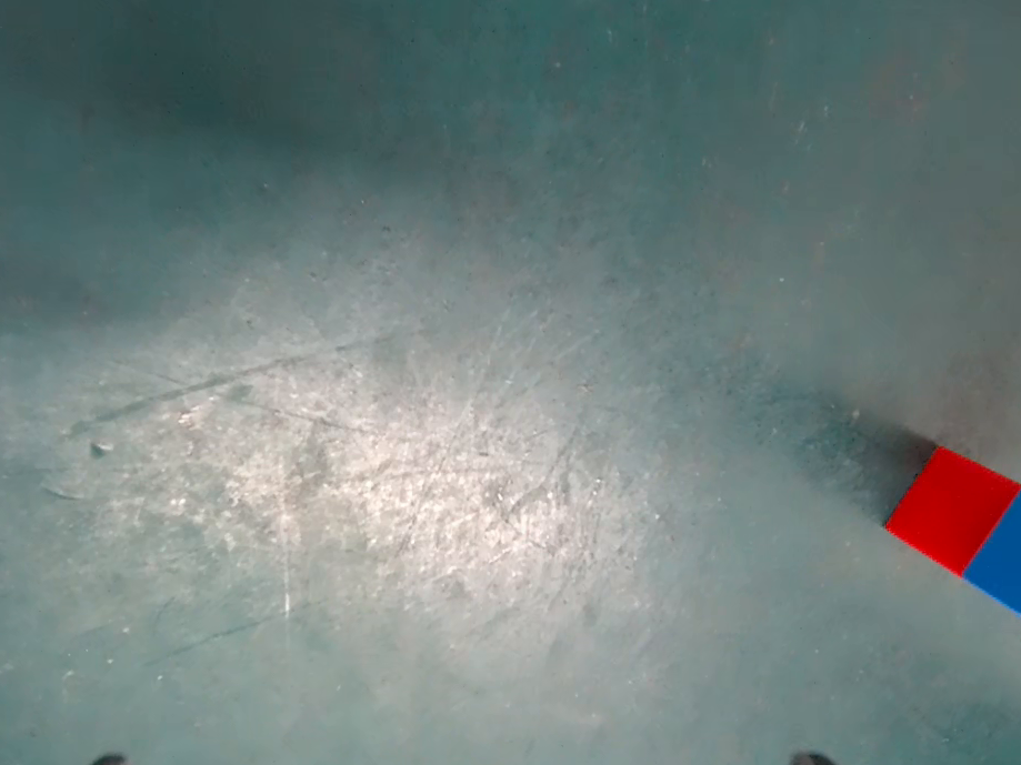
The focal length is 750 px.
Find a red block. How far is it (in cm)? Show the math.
Pixel: (953, 505)
Edges: (922, 553), (979, 465)
Size in the image = √((979 − 922)² + (553 − 465)²) = 105 px
Physical size ≈ 3.0 cm
Depth = focal length × physical size / size in the image = 750 × 3.0 / 105 = 21.4 cm
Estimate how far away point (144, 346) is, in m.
0.16
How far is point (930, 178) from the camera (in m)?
0.21
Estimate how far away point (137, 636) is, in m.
0.18
